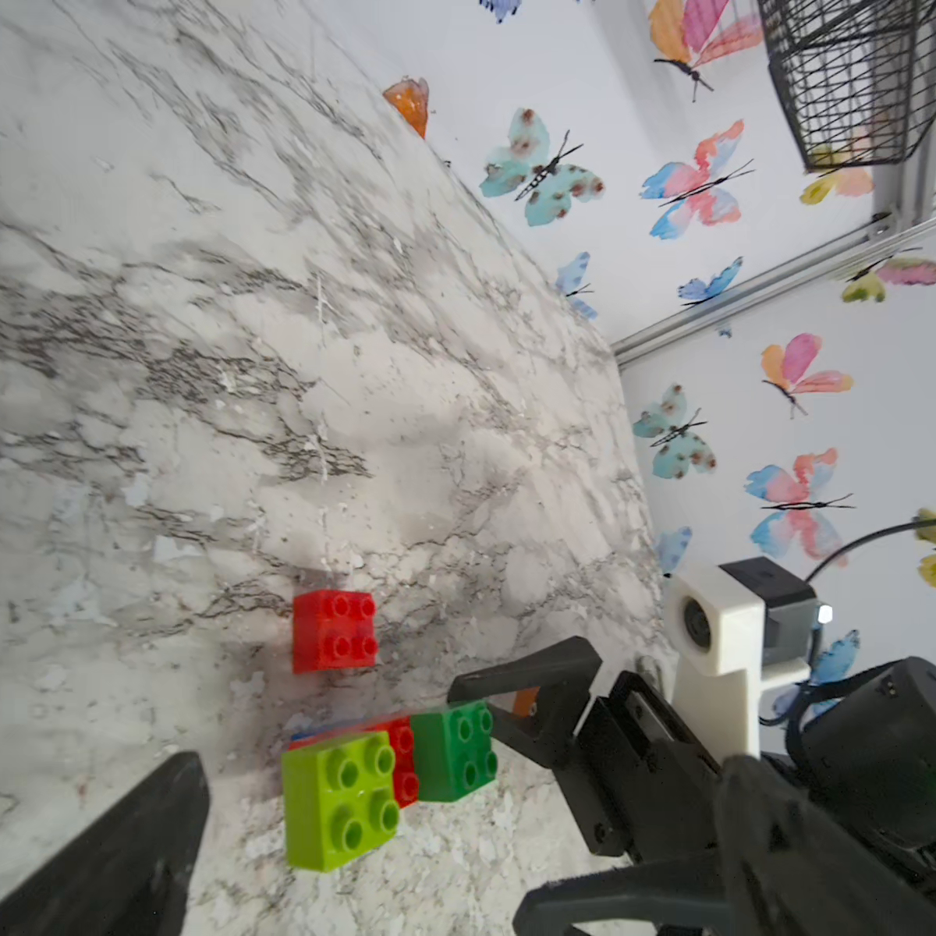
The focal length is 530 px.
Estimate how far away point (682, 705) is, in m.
0.215
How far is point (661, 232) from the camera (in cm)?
68.1
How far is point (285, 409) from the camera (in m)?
0.264
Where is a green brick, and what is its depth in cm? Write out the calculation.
Position in the image: (339, 774)
Opposite edges: (285, 806), (394, 798)
Size in the image = √((394 - 285)² + (806 - 798)²) = 109 px
Physical size ≈ 3.5 cm
Depth = focal length × physical size / size in the image = 530 × 3.5 / 109 = 17.0 cm
